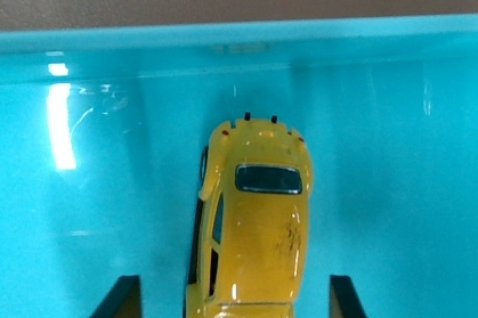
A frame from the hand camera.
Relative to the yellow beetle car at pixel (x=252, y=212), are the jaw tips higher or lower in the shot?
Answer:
lower
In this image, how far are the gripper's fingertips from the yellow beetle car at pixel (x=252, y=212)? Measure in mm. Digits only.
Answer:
31
